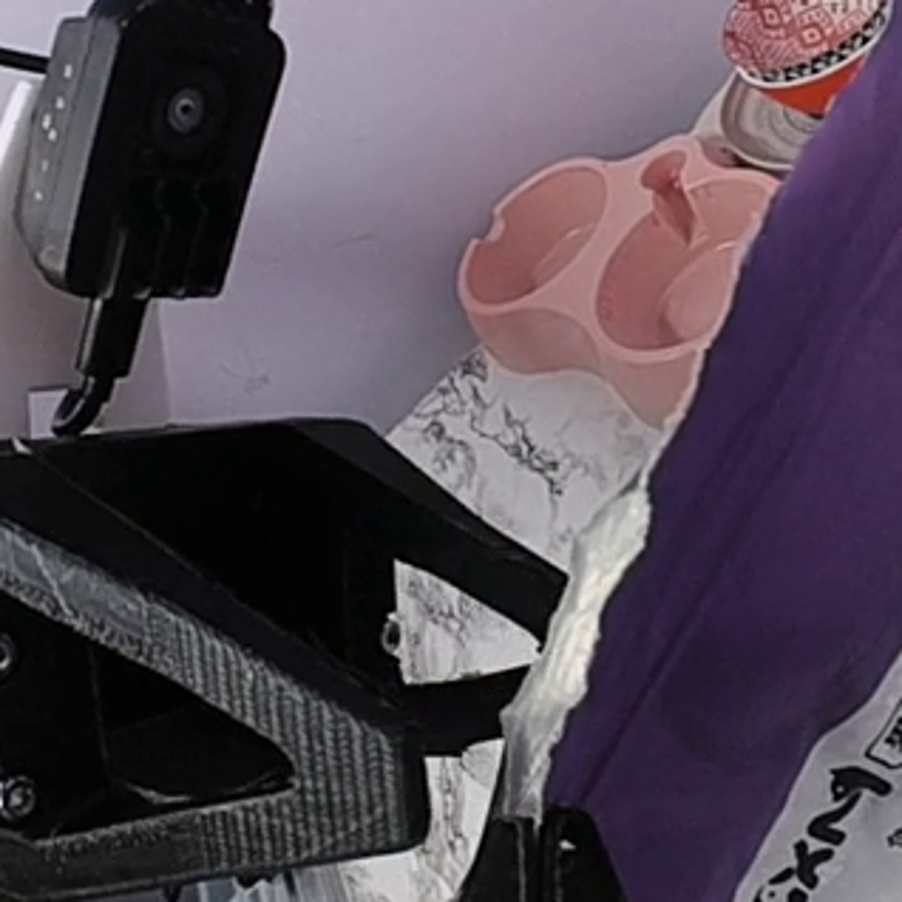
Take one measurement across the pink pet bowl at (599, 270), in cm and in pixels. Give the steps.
Actual span ≈ 15.1 cm
Edges: (562, 367), (647, 151)
Apparent span = √((647 − 562)² + (367 − 151)²) = 232 px
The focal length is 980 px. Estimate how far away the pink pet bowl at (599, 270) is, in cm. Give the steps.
Distance from the camera = focal length × actual span / apparent span = 980 × 15.1 / 232 = 63.8 cm
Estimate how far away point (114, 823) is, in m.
0.11
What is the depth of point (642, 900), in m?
0.10
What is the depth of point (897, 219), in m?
0.11
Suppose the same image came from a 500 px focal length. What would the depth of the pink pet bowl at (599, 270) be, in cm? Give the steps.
Distance from the camera = focal length × actual span / apparent span = 500 × 15.1 / 232 = 32.5 cm
